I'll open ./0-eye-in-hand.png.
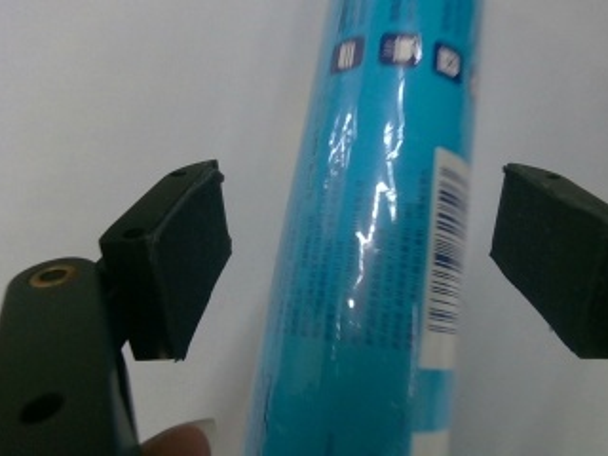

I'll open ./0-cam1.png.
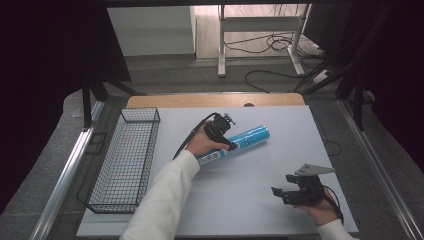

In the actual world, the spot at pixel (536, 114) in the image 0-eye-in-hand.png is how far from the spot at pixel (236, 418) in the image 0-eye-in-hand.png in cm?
18.1
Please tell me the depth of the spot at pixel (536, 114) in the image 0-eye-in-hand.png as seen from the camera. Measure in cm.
18.0
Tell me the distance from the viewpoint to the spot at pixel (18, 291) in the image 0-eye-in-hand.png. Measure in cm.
7.2
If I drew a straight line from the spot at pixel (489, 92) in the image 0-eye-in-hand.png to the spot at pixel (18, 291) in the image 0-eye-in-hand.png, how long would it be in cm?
18.8
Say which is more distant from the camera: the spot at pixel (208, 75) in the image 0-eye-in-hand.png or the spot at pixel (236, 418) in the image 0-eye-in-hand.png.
spot at pixel (208, 75) in the image 0-eye-in-hand.png
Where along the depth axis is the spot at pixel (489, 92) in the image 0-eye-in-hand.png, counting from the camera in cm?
18.3
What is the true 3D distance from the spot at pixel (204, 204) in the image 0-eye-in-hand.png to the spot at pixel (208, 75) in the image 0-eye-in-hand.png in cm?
11.1
